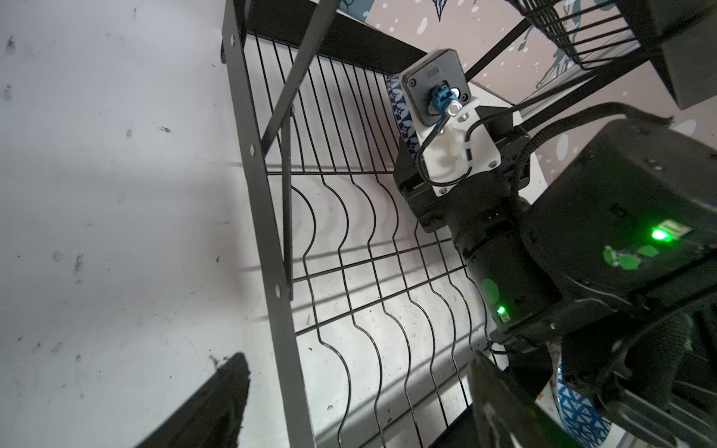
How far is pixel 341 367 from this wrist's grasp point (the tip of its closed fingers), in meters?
0.146

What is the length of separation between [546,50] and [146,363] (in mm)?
864

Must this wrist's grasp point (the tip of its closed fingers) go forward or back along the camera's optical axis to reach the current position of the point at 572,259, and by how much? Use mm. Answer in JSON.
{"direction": "forward", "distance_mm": 28}

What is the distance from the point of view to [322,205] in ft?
0.832

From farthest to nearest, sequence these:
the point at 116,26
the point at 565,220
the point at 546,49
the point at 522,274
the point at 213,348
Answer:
the point at 546,49 → the point at 116,26 → the point at 213,348 → the point at 522,274 → the point at 565,220

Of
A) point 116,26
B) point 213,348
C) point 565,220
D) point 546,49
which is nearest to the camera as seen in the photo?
point 565,220

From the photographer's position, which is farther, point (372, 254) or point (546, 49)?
point (546, 49)

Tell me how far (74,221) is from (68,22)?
155 millimetres

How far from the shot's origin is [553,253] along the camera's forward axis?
0.422ft

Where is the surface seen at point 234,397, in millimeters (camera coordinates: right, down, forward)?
(-41, 56, 85)

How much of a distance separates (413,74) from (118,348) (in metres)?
0.240

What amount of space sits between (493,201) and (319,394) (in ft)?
0.650

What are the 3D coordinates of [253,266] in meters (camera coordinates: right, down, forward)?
(-0.087, 0.038, 0.212)

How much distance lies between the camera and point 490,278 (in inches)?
6.62

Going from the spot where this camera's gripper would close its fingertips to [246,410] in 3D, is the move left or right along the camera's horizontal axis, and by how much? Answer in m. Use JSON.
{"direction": "left", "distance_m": 0.079}

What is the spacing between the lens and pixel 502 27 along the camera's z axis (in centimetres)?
53.0

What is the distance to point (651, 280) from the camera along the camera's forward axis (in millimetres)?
115

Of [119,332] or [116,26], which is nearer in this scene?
[119,332]

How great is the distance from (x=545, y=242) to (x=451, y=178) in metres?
0.079

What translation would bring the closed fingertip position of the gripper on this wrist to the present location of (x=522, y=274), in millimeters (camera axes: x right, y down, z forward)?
(102, -18, 60)

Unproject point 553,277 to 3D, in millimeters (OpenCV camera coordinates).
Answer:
(104, 29, 133)

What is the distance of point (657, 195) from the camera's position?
9.4cm

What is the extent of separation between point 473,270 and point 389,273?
0.329 ft

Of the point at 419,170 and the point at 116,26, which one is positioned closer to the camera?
the point at 419,170

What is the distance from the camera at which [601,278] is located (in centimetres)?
11.8

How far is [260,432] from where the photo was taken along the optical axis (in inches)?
7.13

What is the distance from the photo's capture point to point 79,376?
0.145m
